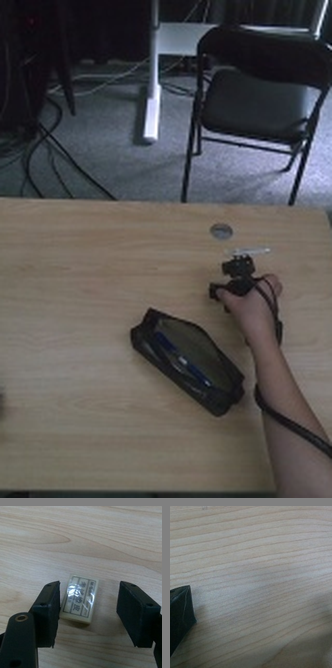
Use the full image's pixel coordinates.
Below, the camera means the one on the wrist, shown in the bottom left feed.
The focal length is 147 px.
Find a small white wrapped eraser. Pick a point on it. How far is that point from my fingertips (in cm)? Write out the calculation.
Where the fingertips would meet: at (86, 595), depth ≈ 11.2 cm
Small white wrapped eraser: at (79, 598), depth ≈ 10.2 cm
Ahead = object depth − fingertip depth = 10.2 − 11.2 = -1.0 cm
Right of the fingertips ≈ -0.6 cm
Down from the fingertips ≈ 0.2 cm
Total distance = √(ahead² + right² + down²) = √((-1.0)² + (-0.6)² + 0.2²) = 1.2 cm
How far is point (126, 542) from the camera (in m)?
0.13
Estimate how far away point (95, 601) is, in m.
0.11
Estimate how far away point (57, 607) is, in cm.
9.1
